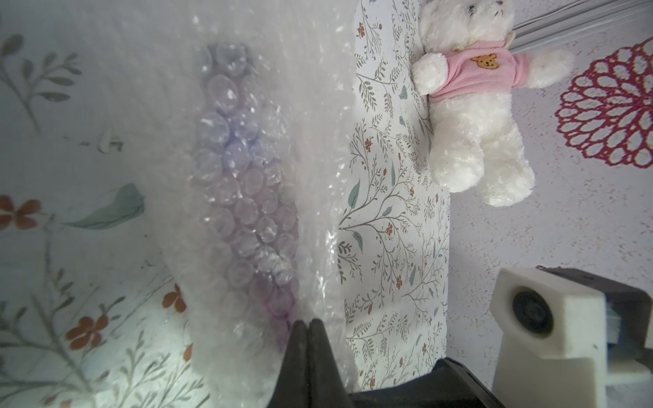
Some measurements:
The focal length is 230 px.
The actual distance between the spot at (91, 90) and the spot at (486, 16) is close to 45.0 cm.
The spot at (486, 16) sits 31.7 cm from the camera.
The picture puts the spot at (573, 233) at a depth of 43.2 cm.
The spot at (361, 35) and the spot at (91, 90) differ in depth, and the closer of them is the spot at (91, 90).
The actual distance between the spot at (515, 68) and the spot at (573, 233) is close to 32.0 cm.
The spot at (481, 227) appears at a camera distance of 52.1 cm.
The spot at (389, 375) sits 28.8 cm from the camera.
